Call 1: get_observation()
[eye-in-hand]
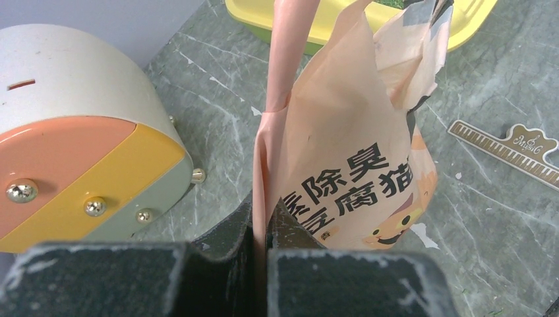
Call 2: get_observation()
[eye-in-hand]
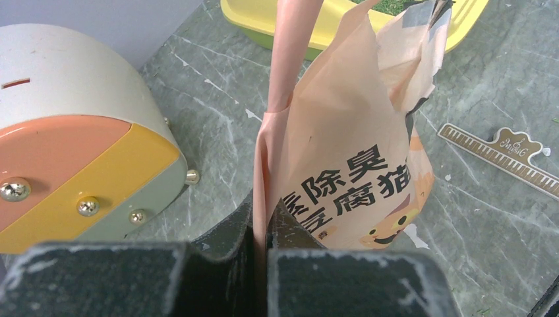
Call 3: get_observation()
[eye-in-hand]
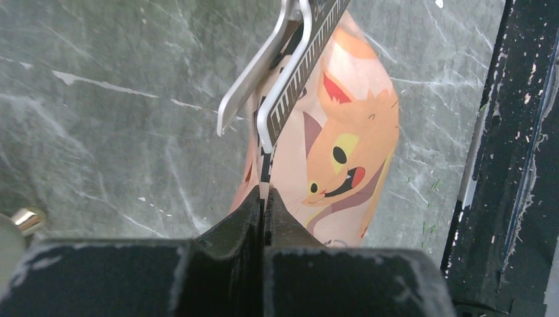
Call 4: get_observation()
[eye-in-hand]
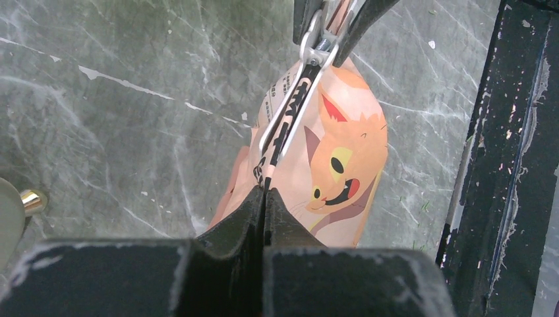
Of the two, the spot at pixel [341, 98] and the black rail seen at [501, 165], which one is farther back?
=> the black rail seen at [501, 165]
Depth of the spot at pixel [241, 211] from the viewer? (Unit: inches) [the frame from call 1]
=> 4.3 in
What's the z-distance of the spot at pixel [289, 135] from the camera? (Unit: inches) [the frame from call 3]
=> 6.0 in
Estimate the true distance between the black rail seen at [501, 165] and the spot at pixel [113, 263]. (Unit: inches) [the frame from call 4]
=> 16.5 in
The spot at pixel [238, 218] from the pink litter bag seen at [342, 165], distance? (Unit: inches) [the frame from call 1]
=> 3.0 in
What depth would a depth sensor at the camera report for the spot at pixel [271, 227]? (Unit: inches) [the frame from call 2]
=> 3.7 in
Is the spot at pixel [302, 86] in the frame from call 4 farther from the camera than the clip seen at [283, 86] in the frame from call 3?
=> yes
